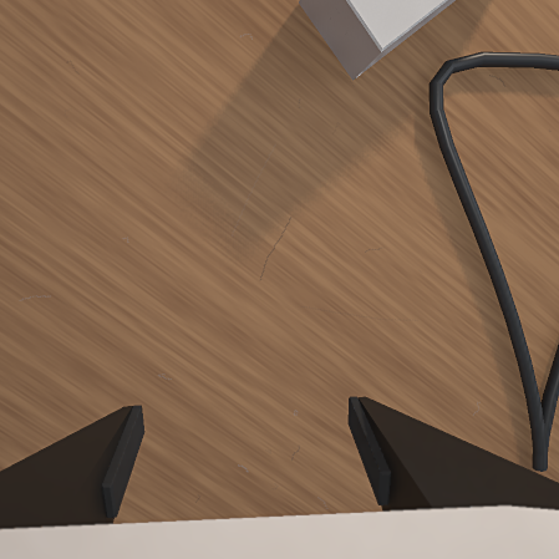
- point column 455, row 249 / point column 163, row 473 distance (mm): 176
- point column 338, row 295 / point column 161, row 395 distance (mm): 95
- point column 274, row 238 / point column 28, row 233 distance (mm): 108
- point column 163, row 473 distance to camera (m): 0.210
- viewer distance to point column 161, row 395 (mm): 206
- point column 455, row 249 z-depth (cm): 22.6
